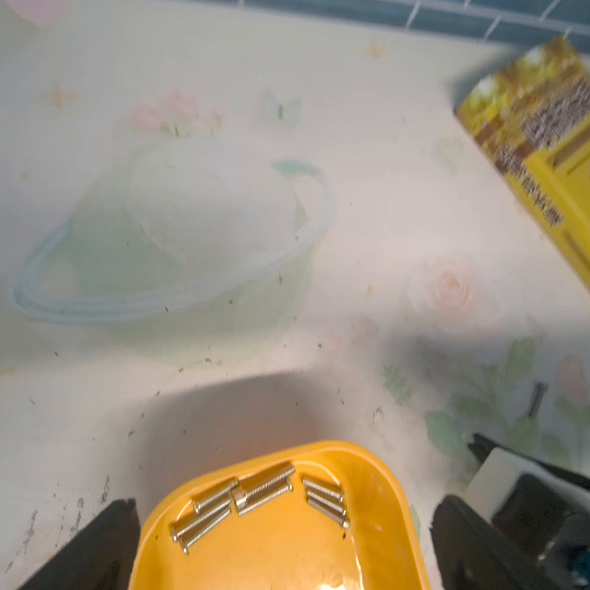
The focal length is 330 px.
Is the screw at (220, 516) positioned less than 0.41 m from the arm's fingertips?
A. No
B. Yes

B.

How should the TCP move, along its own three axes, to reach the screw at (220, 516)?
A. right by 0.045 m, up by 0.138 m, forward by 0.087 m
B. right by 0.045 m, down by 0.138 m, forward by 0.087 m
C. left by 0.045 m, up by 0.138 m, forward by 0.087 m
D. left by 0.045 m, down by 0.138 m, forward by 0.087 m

D.

